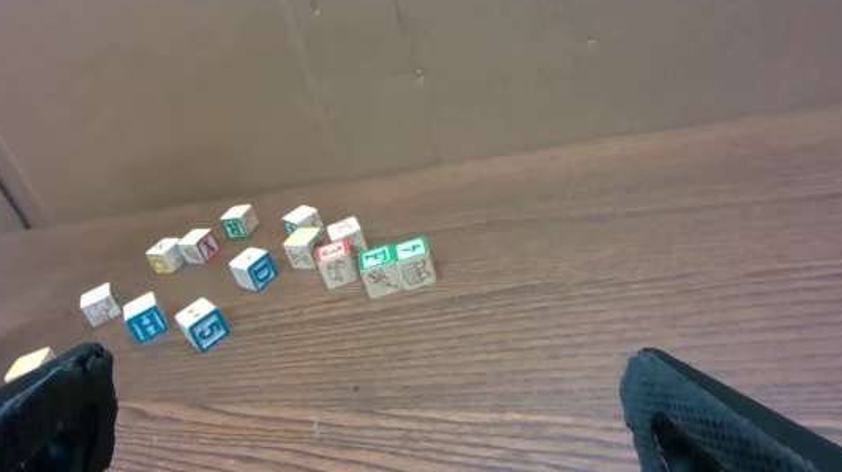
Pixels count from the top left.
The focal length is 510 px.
**Question:** Do you know how wide the blue-edged cube at pixel (201,322) is, in centimetres? Round it.
**Answer:** I'd estimate 3cm.

**Question:** I want to know how far the pale cube at pixel (338,265) is from the camera. I need it in centimetres. Round it.
**Answer:** It's roughly 46cm from the lens.

**Question:** how far away is the blue-edged cube at pixel (201,322) from the camera in this shot
I need it in centimetres. Round it.
**Answer:** 44cm, roughly.

